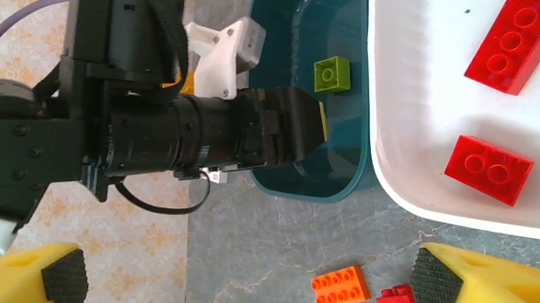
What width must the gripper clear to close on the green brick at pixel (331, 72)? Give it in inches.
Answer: The width across the green brick at pixel (331, 72) works out to 1.4 inches.
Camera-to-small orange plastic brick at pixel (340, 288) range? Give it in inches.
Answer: The scene depth at the small orange plastic brick at pixel (340, 288) is 14.3 inches.
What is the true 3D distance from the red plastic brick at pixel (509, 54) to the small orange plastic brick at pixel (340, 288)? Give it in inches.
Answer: From the red plastic brick at pixel (509, 54) to the small orange plastic brick at pixel (340, 288) it is 10.1 inches.
